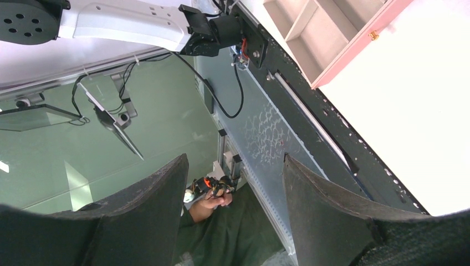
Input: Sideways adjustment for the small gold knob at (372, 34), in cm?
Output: 14.4 to the right
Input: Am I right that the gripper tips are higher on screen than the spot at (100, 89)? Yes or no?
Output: no
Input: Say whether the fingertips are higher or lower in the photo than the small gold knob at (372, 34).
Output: lower
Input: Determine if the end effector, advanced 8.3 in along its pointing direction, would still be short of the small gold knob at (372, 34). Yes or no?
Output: no
